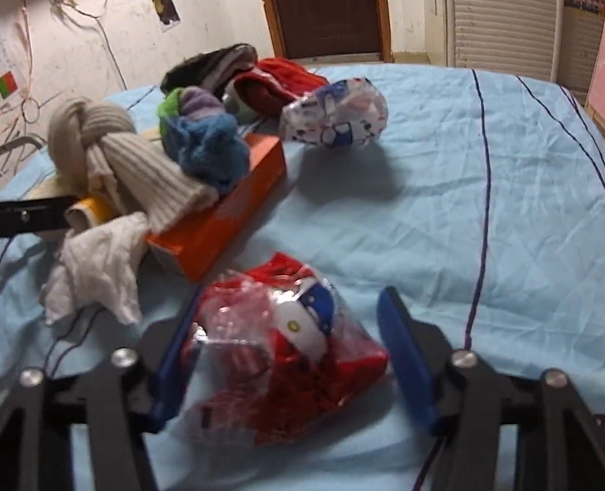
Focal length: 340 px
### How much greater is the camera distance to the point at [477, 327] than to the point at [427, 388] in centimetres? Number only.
4.2

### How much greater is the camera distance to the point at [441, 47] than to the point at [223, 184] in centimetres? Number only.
144.8

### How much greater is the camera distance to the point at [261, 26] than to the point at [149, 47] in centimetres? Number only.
81.5

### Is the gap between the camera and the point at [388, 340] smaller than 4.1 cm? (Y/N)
N

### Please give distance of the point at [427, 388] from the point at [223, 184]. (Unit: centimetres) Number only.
11.4

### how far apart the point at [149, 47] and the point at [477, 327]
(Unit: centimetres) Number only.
177.6

